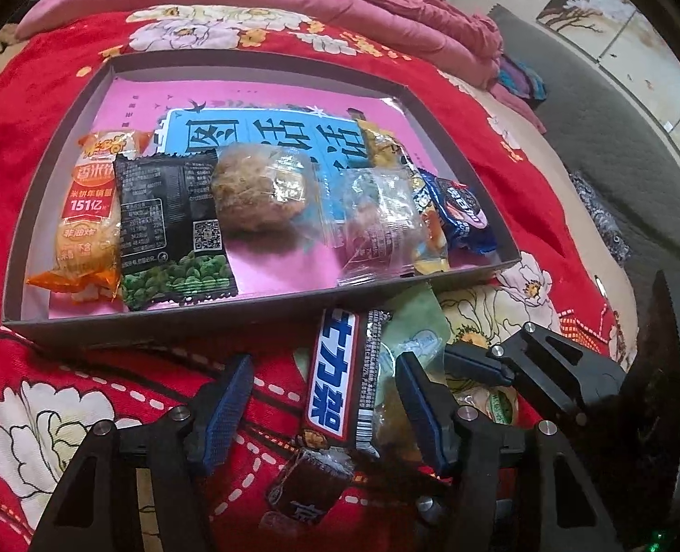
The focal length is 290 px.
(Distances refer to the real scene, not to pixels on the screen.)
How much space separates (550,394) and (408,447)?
7.5 cm

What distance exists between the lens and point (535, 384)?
0.111 m

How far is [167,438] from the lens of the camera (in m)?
0.058

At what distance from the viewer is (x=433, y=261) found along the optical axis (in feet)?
0.535

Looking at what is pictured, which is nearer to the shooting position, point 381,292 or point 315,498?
point 315,498

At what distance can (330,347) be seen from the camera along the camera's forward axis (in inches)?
4.61

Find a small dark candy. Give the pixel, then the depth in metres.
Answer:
(310, 475), 0.085 metres

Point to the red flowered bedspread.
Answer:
(32, 382)

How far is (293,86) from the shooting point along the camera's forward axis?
0.222 m

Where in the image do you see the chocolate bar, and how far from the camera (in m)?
[333,373], 0.111 m

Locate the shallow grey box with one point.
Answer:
[171, 324]

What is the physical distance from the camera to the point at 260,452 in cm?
9.7

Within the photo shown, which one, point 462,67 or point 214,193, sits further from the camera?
point 462,67

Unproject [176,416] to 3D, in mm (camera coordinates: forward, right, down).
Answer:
(68, -49, 42)

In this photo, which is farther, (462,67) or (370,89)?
(462,67)

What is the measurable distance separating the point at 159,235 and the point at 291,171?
6.8 centimetres

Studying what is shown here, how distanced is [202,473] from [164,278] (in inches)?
3.02

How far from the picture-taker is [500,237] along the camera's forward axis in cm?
20.3

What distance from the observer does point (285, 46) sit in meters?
0.252

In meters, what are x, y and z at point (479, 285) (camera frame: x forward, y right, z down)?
(0.190, 0.102, 0.006)

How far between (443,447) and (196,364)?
95 mm
